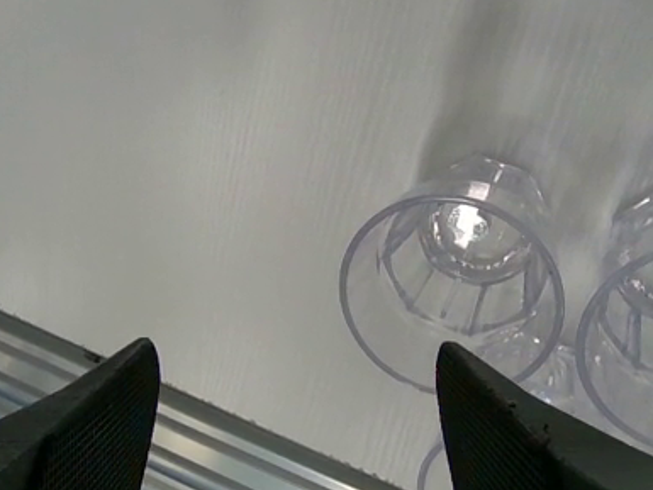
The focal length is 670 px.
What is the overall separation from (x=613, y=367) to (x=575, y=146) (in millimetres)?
113

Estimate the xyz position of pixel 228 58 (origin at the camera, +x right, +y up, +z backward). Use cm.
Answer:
(-5.0, 9.3, -33.5)

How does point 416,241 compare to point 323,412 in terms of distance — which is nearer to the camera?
point 416,241

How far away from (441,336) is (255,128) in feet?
0.48

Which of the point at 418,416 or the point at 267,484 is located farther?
the point at 267,484

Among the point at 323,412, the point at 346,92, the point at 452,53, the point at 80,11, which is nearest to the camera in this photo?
the point at 452,53

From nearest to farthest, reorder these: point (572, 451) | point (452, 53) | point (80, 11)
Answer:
point (572, 451) → point (452, 53) → point (80, 11)

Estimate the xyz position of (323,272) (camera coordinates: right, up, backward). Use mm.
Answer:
(-2, -15, -363)

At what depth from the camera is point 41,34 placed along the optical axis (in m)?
0.37

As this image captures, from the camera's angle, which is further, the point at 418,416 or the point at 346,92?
the point at 418,416

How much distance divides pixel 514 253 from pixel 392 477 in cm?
16.6

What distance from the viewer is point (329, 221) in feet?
1.15

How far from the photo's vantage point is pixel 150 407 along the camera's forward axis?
0.444 feet

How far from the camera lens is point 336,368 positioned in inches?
15.12

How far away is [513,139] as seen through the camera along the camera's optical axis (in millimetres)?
303

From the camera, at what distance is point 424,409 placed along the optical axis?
0.37 m

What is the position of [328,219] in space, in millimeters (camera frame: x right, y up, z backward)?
(1, 13, -350)

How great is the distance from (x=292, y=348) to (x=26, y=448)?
0.31 m

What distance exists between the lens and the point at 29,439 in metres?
0.09

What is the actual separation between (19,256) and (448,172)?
0.968 ft

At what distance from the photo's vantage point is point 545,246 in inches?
12.42

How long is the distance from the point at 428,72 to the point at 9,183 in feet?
0.91

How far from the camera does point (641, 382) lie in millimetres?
324
